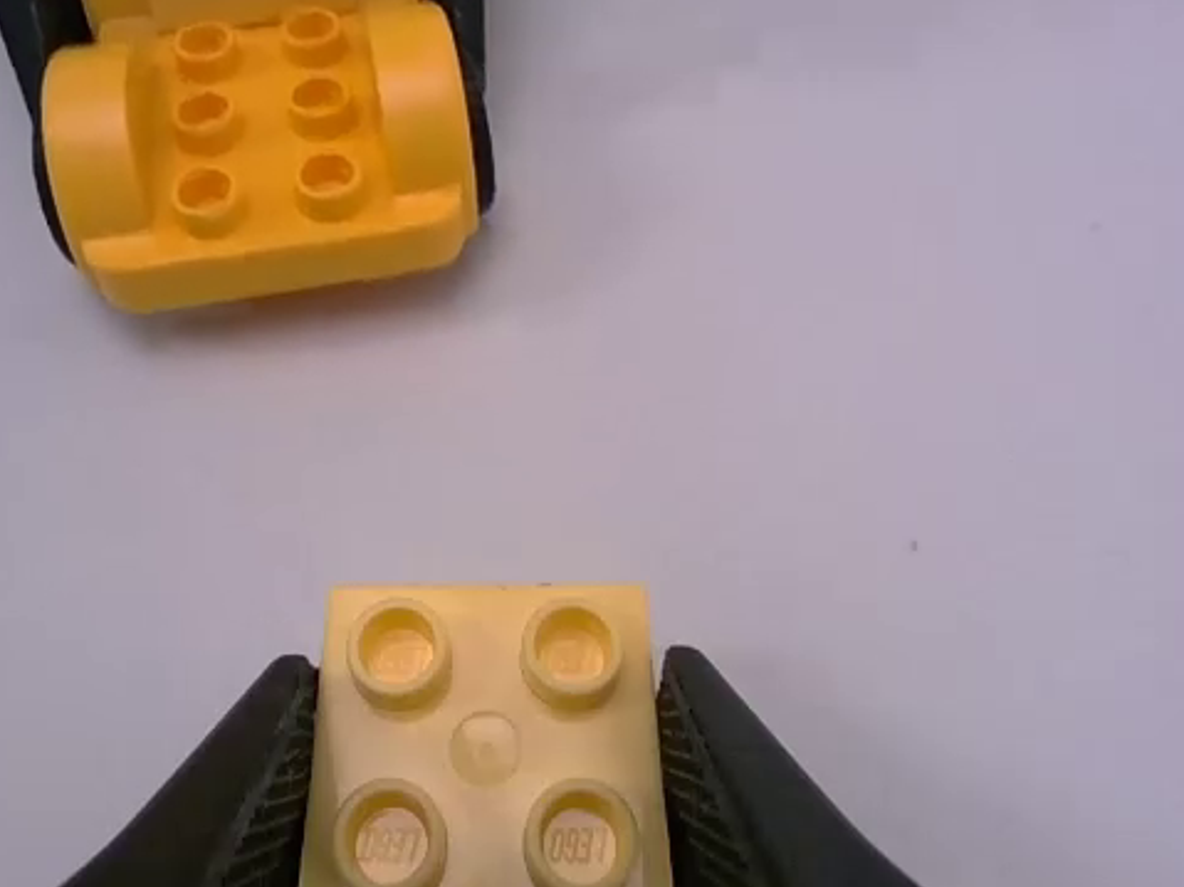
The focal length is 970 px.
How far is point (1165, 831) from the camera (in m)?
0.10
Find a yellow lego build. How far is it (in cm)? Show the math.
Location: (485, 762)
Endpoints: (315, 760), (658, 760)
Span in pixels = 658 - 315 = 343 px
Physical span ≈ 3.1 cm
Distance from the camera = focal length * physical span / span in pixels = 970 * 3.1 / 343 = 8.8 cm
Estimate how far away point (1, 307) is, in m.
0.15
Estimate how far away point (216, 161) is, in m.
0.13
